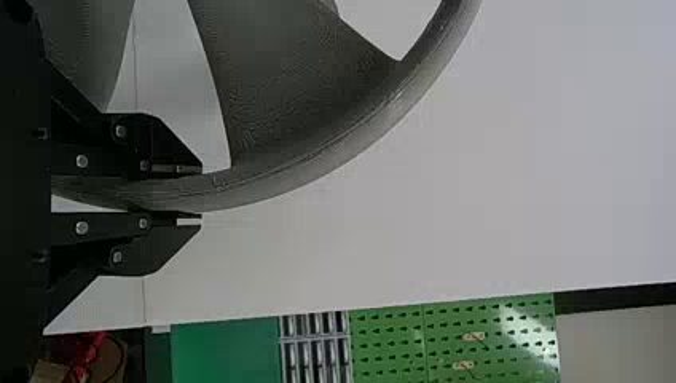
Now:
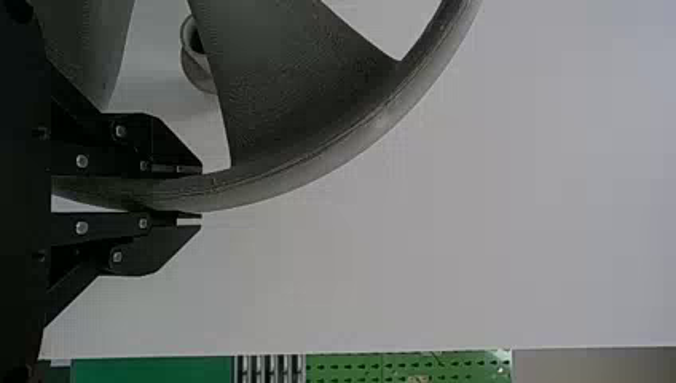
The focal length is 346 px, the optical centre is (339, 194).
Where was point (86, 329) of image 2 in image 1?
[184, 295]
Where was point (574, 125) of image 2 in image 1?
[633, 66]
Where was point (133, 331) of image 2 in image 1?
[227, 294]
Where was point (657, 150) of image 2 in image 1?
out of view
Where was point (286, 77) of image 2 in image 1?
moved
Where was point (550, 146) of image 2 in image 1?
[611, 88]
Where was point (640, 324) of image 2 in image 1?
out of view
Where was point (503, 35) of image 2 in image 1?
out of view
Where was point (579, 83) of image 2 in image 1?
[634, 26]
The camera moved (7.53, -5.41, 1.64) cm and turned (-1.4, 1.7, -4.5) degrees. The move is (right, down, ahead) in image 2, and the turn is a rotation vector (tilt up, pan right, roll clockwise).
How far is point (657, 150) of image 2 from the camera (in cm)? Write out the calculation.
Same point in image 1: out of view, so can't triangulate
Depth by eye ≈ 39.3 cm
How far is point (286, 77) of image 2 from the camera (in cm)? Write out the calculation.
Same point in image 1: it moved, so can't triangulate
Depth by eye ≈ 14.9 cm
